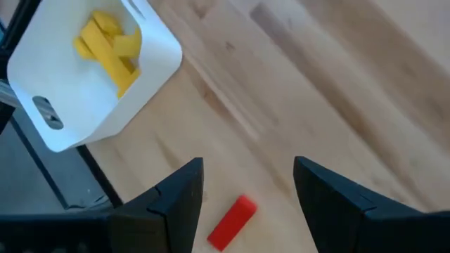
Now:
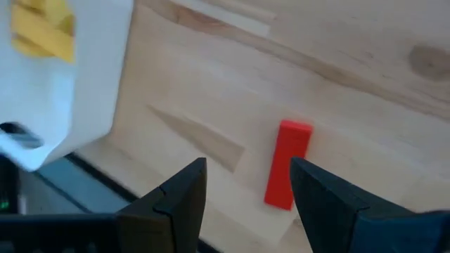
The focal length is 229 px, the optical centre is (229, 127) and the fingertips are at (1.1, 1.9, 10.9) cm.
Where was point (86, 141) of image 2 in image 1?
[99, 139]
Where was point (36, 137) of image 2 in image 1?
[54, 115]
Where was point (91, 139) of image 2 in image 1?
[102, 137]
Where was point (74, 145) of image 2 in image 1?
[90, 141]
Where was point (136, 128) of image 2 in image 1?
[138, 144]
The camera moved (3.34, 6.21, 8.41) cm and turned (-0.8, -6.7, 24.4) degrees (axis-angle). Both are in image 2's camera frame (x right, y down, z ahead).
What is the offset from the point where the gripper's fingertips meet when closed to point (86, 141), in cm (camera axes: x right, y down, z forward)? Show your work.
In image 1: (99, 139)
Lens distortion: small
Corrected for the turn = (99, 139) rotated by (0.8, 6.7, -24.4) degrees = (147, 180)
Parallax in x = 147 - 86 = 61 px
Pixels from centre = 147 - 229 = -82 px
Depth = (focal length · move right - pixels from centre · move ahead) / parallax = (229 · 3.34 - (-82) · 8.41) / 61 = (764.86 - (-689.62)) / 61 = 1454.48 / 61 = 23.8 cm
Right of the camera ≈ -15.0 cm
Down from the camera ≈ 1.5 cm
Offset = (right, down, depth) - fingertips = (-15.0, 1.5, 23.8) - (1.1, 1.9, 10.9) = (-16.1, -0.4, 12.9) cm
Would closing now pinch that exact spot? no
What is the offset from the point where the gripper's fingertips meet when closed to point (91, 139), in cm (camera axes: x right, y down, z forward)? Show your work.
In image 1: (102, 137)
Lens distortion: small
Corrected for the turn = (102, 137) rotated by (0.8, 6.7, -24.4) degrees = (148, 177)
Parallax in x = 148 - 91 = 57 px
Pixels from centre = 148 - 229 = -81 px
Depth = (focal length · move right - pixels from centre · move ahead) / parallax = (229 · 3.34 - (-81) · 8.41) / 57 = (764.86 - (-681.21)) / 57 = 1446.07 / 57 = 25.4 cm
Right of the camera ≈ -15.5 cm
Down from the camera ≈ 1.4 cm
Offset = (right, down, depth) - fingertips = (-15.5, 1.4, 25.4) - (1.1, 1.9, 10.9) = (-16.6, -0.5, 14.5) cm
Would closing now pinch that exact spot? no
